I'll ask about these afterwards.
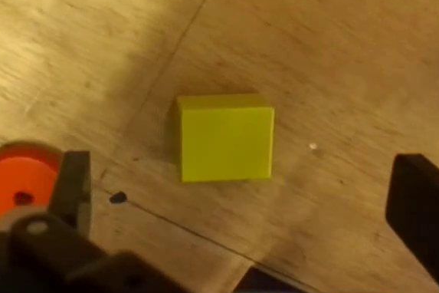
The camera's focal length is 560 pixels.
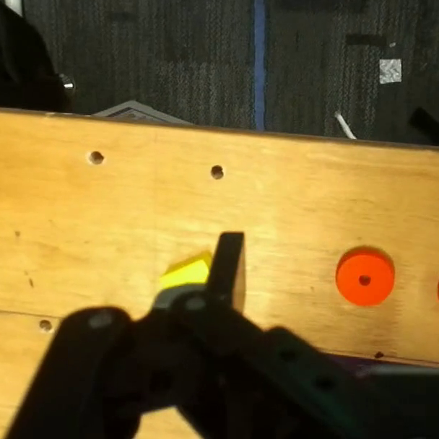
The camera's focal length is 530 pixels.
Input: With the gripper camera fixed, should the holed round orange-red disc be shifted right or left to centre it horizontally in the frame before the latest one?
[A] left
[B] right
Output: B
